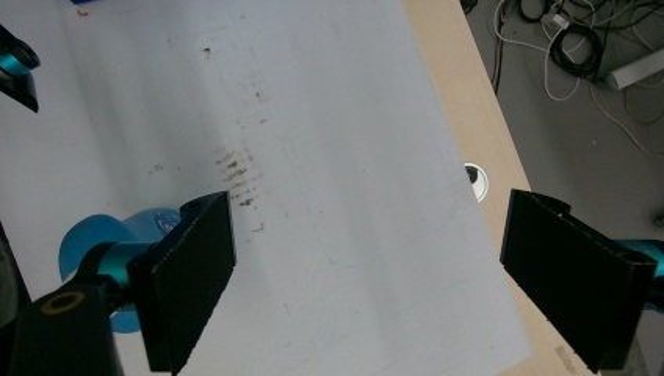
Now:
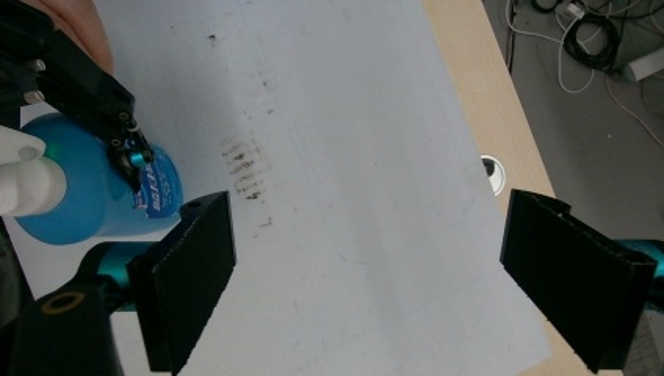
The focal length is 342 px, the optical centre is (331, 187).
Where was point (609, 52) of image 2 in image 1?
[593, 61]
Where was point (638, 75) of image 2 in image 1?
[621, 84]
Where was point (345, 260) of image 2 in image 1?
[334, 264]
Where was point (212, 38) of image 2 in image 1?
[207, 51]
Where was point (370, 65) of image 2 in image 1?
[358, 77]
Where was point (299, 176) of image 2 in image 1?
[291, 183]
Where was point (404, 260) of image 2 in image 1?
[391, 264]
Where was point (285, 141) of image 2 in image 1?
[277, 150]
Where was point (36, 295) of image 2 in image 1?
[35, 295]
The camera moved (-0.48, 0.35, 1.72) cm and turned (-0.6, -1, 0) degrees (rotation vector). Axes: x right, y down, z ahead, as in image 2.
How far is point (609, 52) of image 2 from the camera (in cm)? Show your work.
Match in image 1: (593, 61)
Lens distortion: small
With the camera's turn undone = (593, 61) rotated by (0.6, 1, 0) degrees = (604, 55)
Parallax in x = 604 - 609 = -5 px, too small to triangulate
Depth by eye: about 120.8 cm
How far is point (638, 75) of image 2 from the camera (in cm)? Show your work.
Match in image 1: (621, 84)
Lens distortion: small
With the camera's turn undone = (621, 84) rotated by (0.6, 1, 0) degrees = (632, 78)
Parallax in x = 632 - 638 = -6 px, too small to triangulate
Depth by eye: about 117.8 cm
